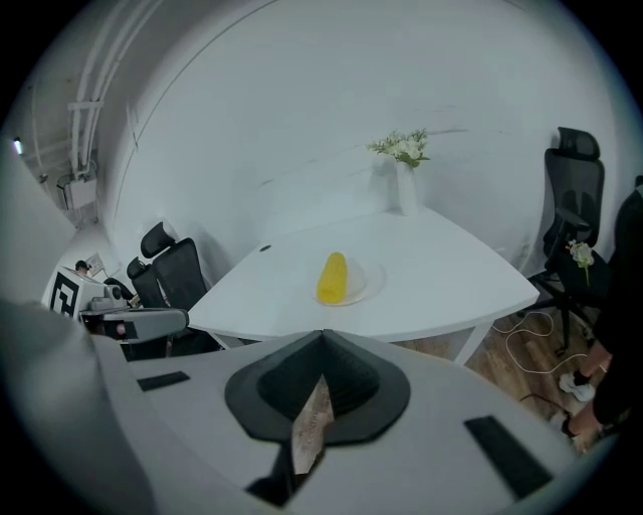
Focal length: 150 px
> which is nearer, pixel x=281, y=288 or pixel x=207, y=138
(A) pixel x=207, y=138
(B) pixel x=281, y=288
B
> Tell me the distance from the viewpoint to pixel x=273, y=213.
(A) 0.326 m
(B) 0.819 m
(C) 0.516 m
B
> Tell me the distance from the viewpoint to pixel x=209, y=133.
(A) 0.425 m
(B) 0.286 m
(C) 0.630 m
C
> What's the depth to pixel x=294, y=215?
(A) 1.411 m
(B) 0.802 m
B
